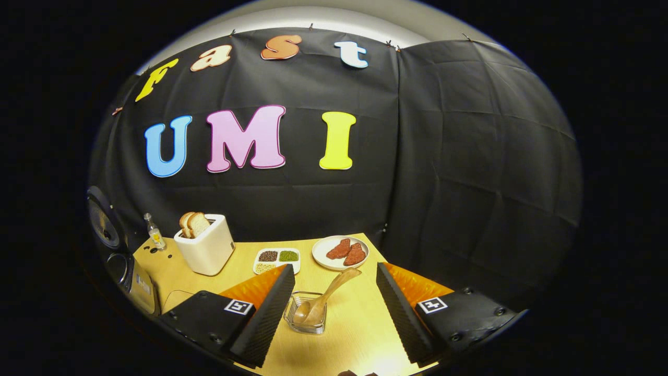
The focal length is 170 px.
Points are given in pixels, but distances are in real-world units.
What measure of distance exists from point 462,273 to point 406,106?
107.9 centimetres

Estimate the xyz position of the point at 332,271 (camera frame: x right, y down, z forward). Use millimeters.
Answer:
(-8, 281, 472)

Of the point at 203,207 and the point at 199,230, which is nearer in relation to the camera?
the point at 199,230

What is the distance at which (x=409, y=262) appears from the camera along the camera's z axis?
807mm

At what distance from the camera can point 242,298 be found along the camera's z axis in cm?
7.2

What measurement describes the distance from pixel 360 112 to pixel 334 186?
449 mm

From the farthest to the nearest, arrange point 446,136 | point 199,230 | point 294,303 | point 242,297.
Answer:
point 446,136 → point 199,230 → point 294,303 → point 242,297

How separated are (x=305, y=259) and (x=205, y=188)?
53.7 cm

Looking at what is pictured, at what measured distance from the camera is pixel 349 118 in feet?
2.406

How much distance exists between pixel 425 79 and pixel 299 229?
47.20 inches

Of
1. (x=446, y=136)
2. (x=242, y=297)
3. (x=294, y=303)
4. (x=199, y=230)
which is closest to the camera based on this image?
(x=242, y=297)

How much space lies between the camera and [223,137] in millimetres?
549

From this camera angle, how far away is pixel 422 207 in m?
0.775

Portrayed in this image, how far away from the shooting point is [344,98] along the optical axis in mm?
703

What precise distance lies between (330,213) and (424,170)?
53.9cm

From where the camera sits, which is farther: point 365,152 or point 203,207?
point 365,152

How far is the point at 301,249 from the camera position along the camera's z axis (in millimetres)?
594

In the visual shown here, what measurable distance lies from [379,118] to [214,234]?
942 millimetres

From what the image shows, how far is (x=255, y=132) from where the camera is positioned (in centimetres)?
60.0

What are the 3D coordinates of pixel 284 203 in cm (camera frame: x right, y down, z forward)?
(-22.1, 5.8, 71.9)

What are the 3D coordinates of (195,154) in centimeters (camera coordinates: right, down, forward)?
(-59.4, -18.3, 51.6)

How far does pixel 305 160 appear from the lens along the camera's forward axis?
2.329ft
